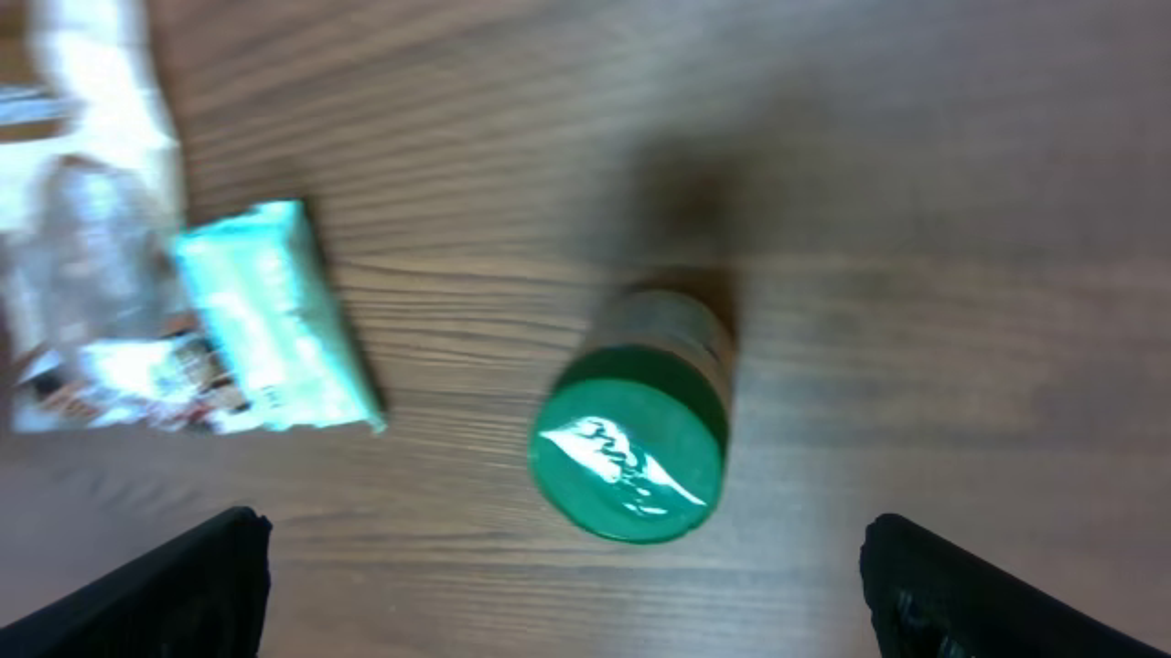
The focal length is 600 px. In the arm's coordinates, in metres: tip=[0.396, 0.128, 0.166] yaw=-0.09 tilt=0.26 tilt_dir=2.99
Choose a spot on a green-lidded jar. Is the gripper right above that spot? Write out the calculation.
Green-lidded jar: at (628, 439)
Where the gripper would land: (687, 252)
Gap right in the image ≈ -0.005 m
Gap up in the image ≈ -0.032 m
Image right, in the arm's axes = (cos(yaw), sin(yaw)) = (cos(-0.09), sin(-0.09)) = (0.996, -0.090)
Image up, in the arm's axes = (-sin(yaw), cos(yaw)) = (0.090, 0.996)
Move = gap right × image right + gap up × image up = -0.005 × (0.996, -0.090) + (-0.032) × (0.090, 0.996) = (-0.008, -0.031) m
Target = tip + move = (0.396, 0.128) + (-0.008, -0.031) = (0.388, 0.097) m
Length of the move = √((-0.008)² + (-0.031)²) = 0.032 m
Lined up (within 0.02 m)? 0.032 ≥ 0.02, so no
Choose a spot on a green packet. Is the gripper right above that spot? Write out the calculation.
Green packet: at (262, 298)
Where the gripper would land: (687, 252)
Gap right in the image ≈ -0.194 m
Gap up in the image ≈ -0.031 m
Image right, in the arm's axes = (cos(yaw), sin(yaw)) = (cos(-0.09), sin(-0.09)) = (0.996, -0.090)
Image up, in the arm's axes = (-sin(yaw), cos(yaw)) = (0.090, 0.996)
Move = gap right × image right + gap up × image up = -0.194 × (0.996, -0.090) + (-0.031) × (0.090, 0.996) = (-0.196, -0.013) m
Target = tip + move = (0.396, 0.128) + (-0.196, -0.013) = (0.200, 0.115) m
Length of the move = √((-0.196)² + (-0.013)²) = 0.196 m
Lined up (within 0.02 m)? 0.196 ≥ 0.02, so no
